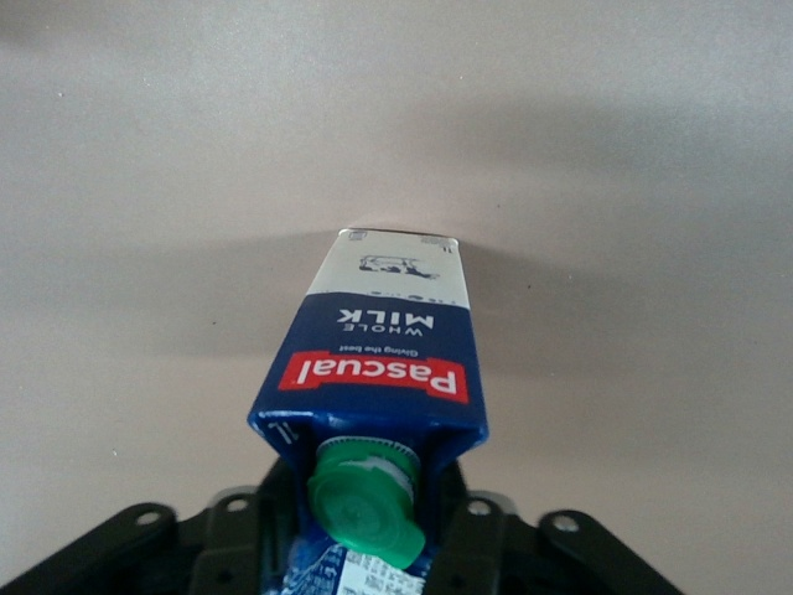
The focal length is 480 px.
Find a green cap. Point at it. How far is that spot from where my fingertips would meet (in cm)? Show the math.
Where the fingertips would meet: at (370, 484), depth ≈ 16.4 cm
Green cap: at (364, 480), depth ≈ 12.4 cm
Forward = object depth − fingertip depth = 12.4 − 16.4 = -4.0 cm
Right of the fingertips ≈ 0.1 cm
Down from the fingertips ≈ -1.6 cm
Total distance = √(forward² + right² + down²) = √((-4.0)² + 0.1² + (-1.6)²) = 4.3 cm
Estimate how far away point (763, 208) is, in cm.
29.0
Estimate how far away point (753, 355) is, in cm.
33.0
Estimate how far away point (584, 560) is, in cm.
9.6
